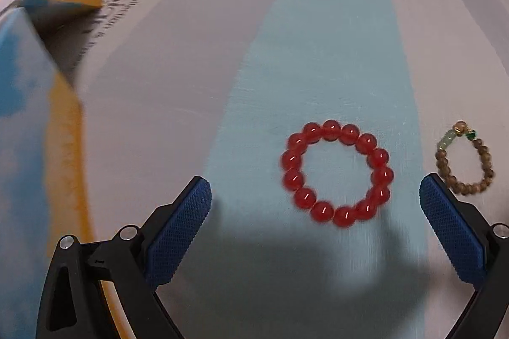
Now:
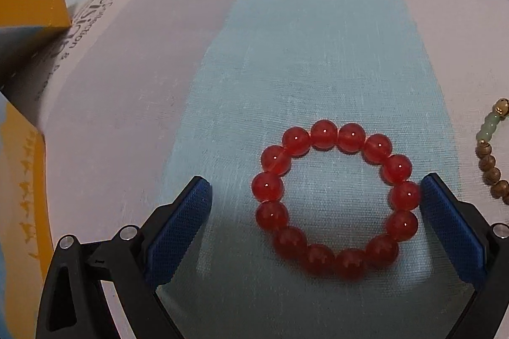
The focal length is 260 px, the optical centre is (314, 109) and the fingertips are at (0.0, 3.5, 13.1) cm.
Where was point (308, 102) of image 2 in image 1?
[321, 106]
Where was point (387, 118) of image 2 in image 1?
[376, 123]
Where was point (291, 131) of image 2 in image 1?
[309, 125]
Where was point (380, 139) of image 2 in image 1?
[369, 136]
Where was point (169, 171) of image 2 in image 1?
[212, 150]
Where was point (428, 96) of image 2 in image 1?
[406, 110]
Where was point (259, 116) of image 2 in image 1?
[284, 113]
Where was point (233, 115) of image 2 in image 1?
[264, 110]
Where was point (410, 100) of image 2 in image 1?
[393, 111]
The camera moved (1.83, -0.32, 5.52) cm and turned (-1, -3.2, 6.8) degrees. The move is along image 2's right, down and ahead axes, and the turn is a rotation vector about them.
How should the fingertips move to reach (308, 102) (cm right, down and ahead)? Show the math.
Same point in image 1: (321, 106)
Lens distortion: small
Corrected for the turn = (321, 106) rotated by (1, 3.2, -6.8) degrees = (335, 100)
Disparity in x = 335 - 308 = 27 px
Pixels from centre = 335 - 314 = 21 px
Depth = (focal length * move right - pixels from centre * move ahead) / disparity = (260 * 1.83 - 21 * 5.52) / 27 = (475.8 - 115.92) / 27 = 359.88 / 27 = 13.3 cm
Right of the camera = (x - centre x) * depth / focal length = (308 - 314) * 13.3 / 260 = -0.3 cm
Down from the camera = (y - centre y) * depth / focal length = (102 - 109) * 13.3 / 260 = -0.4 cm
From the fingertips = (right, down, depth) - fingertips = (-0.3, -0.4, 13.3) - (0.0, 3.5, 13.1) = (-0.3, -3.9, 0.2) cm
Between the fingers? no
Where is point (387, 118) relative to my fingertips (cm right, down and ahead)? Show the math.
Same point in image 1: (376, 123)
Lens distortion: small
Corrected for the turn = (376, 123) rotated by (1, 3.2, -6.8) degrees = (392, 110)
Disparity in y = 110 - 118 = -8 px, too small to triangulate
Depth ≈ 13.1 cm
Right of the camera = (x - centre x) * depth / focal length = (387 - 314) * 13.1 / 260 = 3.7 cm
Down from the camera = (y - centre y) * depth / focal length = (118 - 109) * 13.1 / 260 = 0.5 cm
From the fingertips = (right, down, depth) - fingertips = (3.7, 0.5, 13.1) - (0.0, 3.5, 13.1) = (3.7, -3.0, 0.0) cm
Between the fingers? no
